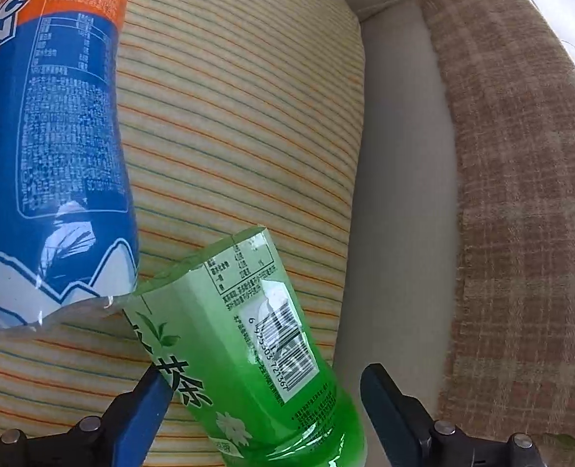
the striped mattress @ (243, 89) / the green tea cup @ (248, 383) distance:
15.3 cm
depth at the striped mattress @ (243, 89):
16.2 cm
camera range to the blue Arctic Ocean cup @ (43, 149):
5.0 cm
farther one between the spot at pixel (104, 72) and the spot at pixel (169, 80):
The spot at pixel (169, 80)
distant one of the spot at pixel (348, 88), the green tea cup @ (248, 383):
The spot at pixel (348, 88)
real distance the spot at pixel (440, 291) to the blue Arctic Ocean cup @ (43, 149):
21.0 cm
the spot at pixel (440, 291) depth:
17.9 cm
